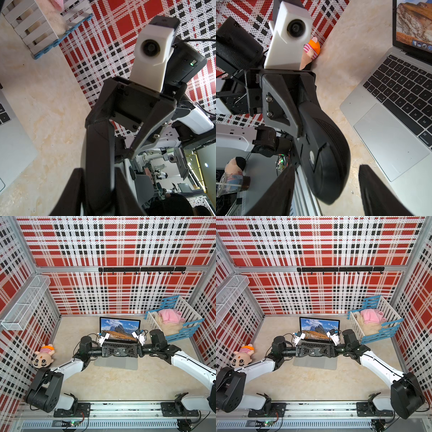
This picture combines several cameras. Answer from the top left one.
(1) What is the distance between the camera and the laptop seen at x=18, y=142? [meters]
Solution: 0.227 m
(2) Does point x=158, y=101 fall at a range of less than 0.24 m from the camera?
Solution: yes
